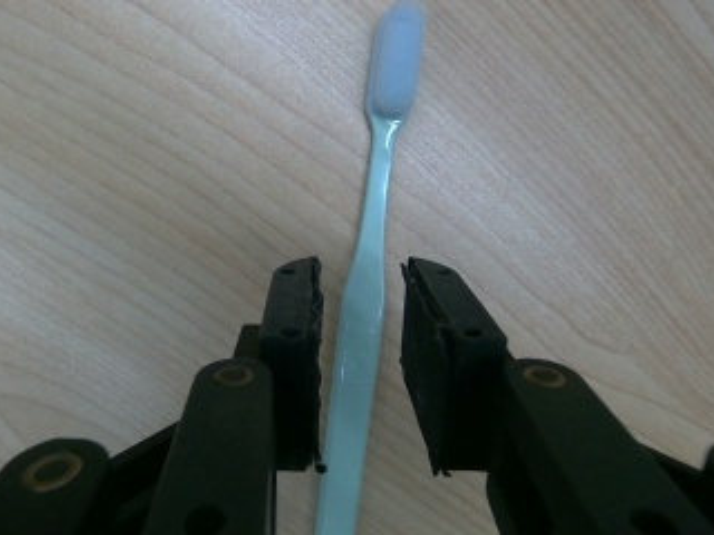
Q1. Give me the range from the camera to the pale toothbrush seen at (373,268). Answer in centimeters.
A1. 14.1 cm

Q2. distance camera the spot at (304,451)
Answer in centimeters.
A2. 7.7 cm

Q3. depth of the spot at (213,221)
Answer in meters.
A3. 0.135 m

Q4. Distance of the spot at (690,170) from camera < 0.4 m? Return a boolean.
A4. True

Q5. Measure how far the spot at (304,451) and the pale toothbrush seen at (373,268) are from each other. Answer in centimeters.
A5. 7.1 cm

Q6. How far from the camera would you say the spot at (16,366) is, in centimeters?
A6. 13.6 cm

